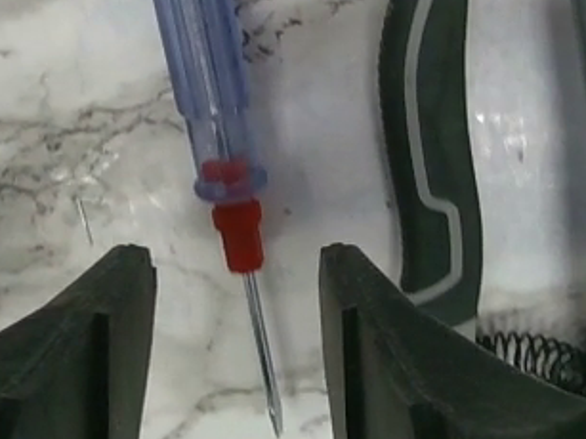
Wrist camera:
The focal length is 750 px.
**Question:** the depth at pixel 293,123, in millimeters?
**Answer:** 164 millimeters

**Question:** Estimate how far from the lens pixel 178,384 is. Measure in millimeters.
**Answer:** 195 millimeters

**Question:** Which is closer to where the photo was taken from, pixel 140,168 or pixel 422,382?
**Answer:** pixel 422,382

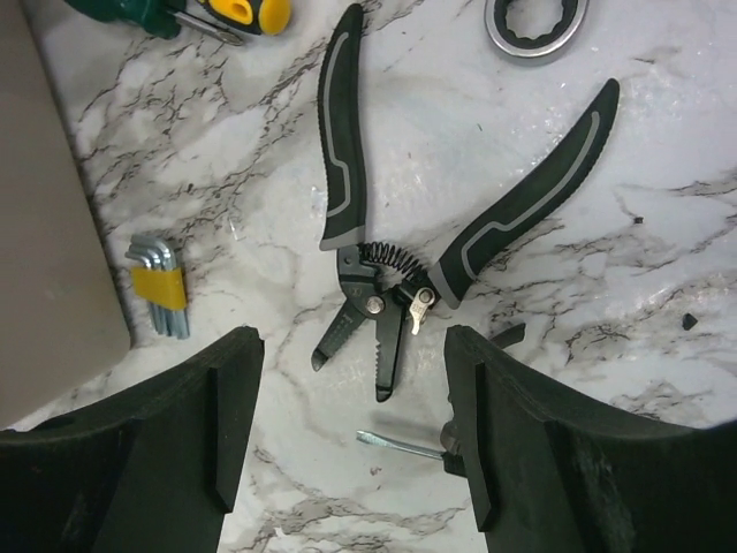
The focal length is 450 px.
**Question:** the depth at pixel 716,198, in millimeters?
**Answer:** 164 millimeters

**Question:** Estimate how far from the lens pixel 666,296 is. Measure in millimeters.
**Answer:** 176 millimeters

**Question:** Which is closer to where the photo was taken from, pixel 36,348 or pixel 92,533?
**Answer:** pixel 92,533

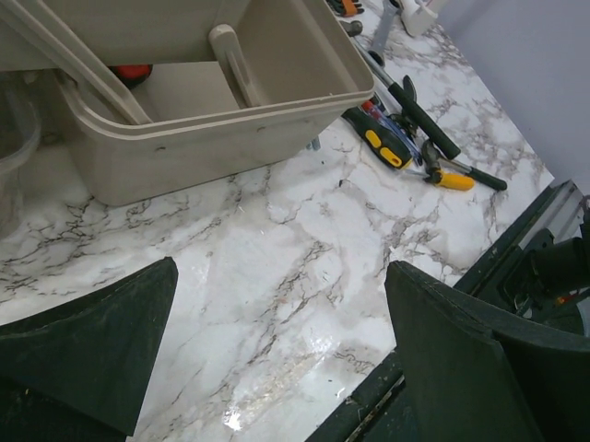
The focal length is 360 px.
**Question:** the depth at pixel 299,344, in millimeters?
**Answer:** 280 millimeters

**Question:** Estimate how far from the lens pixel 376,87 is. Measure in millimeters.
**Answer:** 494 millimeters

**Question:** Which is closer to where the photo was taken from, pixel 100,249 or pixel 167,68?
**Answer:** pixel 100,249

